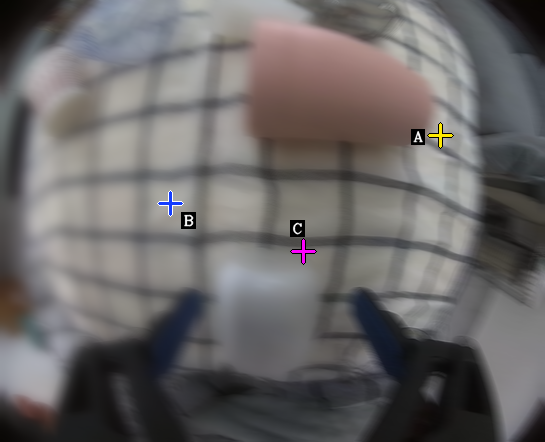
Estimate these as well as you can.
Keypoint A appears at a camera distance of 134 mm.
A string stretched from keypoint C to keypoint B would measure 107 mm.
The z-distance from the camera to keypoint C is 157 mm.
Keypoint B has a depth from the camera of 142 mm.
